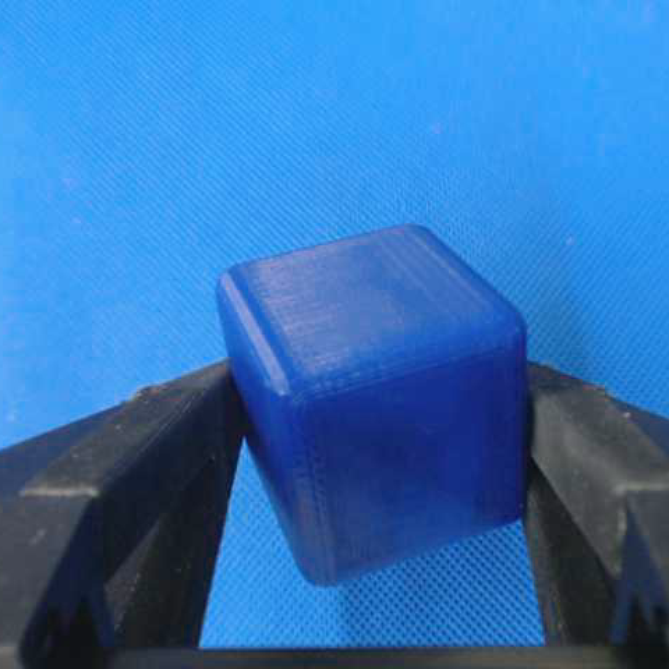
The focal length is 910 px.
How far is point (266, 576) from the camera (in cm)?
17.6
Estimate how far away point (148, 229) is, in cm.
19.5
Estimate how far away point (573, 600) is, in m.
0.119
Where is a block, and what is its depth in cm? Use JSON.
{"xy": [375, 399], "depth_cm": 11.7}
